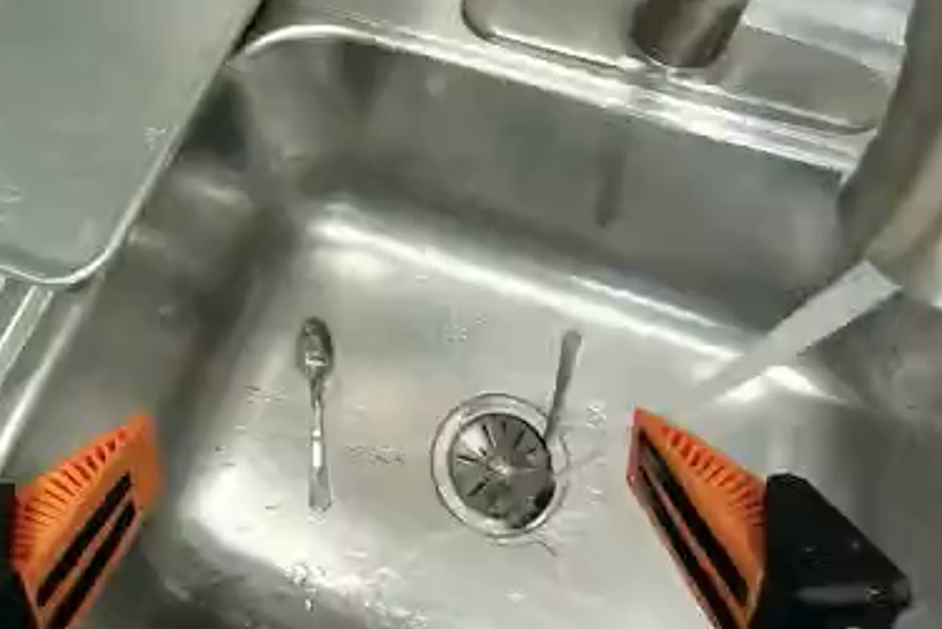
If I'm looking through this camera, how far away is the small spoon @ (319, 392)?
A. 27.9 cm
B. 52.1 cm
B
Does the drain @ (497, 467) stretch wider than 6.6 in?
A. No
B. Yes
A
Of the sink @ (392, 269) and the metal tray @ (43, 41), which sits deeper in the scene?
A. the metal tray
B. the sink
B
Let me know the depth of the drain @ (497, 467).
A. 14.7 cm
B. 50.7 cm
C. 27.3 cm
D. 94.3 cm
B
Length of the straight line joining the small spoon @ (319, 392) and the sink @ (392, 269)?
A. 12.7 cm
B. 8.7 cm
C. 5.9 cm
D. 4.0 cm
A
